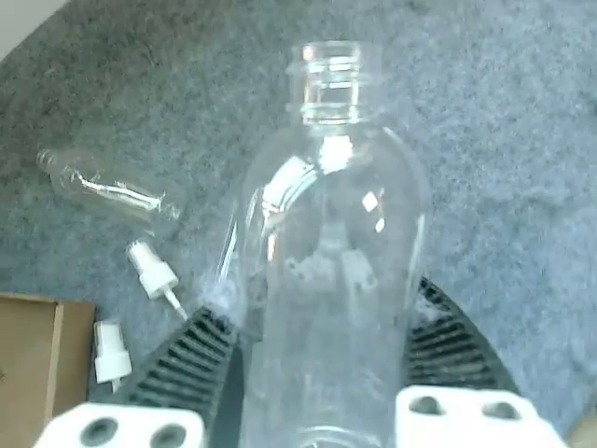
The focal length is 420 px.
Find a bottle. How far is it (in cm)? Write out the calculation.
Pixel: (103, 186)
Opposite edges: (98, 210), (118, 164)
Size in the image = √((118 - 98)² + (210 - 164)²) = 50 px
Physical size ≈ 4.0 cm
Depth = focal length · physical size / size in the image = 420 · 4.0 / 50 = 33.6 cm
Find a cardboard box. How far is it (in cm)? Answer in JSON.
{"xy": [47, 331], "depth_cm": 31.9}
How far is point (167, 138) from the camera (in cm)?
33.6
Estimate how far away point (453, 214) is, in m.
0.300
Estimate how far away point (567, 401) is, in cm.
27.2
